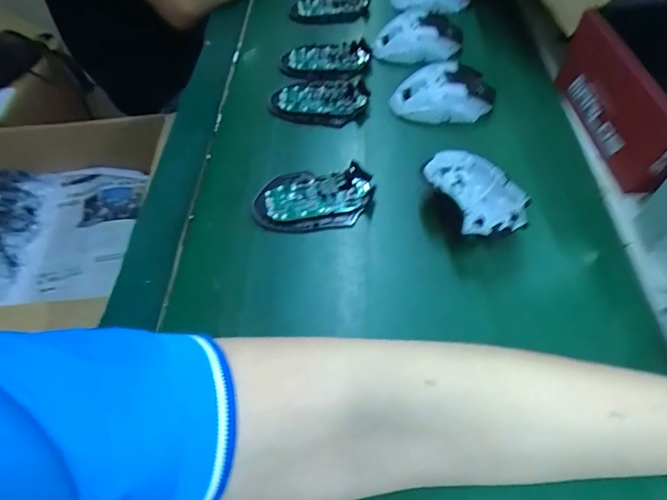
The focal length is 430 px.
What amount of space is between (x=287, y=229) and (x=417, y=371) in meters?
0.26

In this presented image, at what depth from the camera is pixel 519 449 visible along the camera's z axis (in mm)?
173

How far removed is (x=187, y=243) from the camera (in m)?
0.42

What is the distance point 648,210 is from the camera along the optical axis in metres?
0.37

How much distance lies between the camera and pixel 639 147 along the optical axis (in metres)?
0.39

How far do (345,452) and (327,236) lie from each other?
0.845 feet

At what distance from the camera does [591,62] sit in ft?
1.46

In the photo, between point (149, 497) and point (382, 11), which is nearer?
point (149, 497)

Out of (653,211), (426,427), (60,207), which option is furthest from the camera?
(60,207)

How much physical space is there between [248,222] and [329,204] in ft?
0.27

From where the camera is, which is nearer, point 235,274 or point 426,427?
point 426,427

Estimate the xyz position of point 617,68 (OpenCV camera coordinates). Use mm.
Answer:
(273, -175, 412)

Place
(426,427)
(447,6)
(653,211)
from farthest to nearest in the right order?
(447,6) > (653,211) > (426,427)

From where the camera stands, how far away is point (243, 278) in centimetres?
40.2

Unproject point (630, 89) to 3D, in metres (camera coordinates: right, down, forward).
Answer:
(0.279, -0.150, 0.401)

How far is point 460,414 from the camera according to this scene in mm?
164

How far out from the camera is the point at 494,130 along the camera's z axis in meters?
0.47

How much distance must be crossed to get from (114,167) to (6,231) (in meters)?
0.22

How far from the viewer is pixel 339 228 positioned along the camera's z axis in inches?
15.94

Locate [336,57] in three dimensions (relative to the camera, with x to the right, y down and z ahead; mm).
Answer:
(3, -243, 540)

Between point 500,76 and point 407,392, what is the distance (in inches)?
19.23

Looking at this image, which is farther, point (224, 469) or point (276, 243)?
point (276, 243)

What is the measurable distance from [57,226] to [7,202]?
0.10 meters
